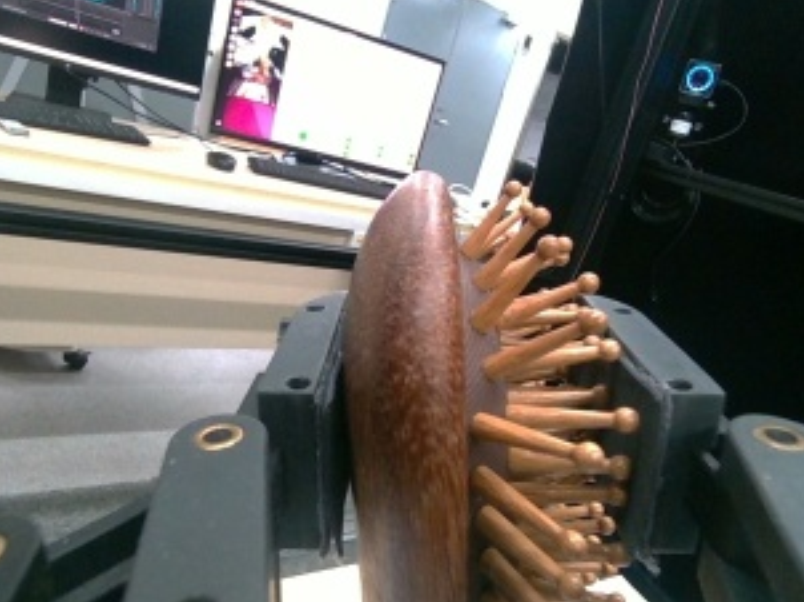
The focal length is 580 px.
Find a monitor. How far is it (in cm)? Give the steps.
Position in the image: (323, 97)
Edge pixels: (222, 62), (429, 112)
Size in pixels = sqrt((429 - 222)^2 + (112 - 62)^2) = 213 px
Real size ≈ 60.4 cm
Distance = focal length * real size / size in pixels = 580 * 60.4 / 213 = 164.5 cm
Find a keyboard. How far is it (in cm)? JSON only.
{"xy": [38, 113], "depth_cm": 130.4}
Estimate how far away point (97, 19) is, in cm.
136.1
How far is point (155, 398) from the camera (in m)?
1.72
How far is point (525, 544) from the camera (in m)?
0.08
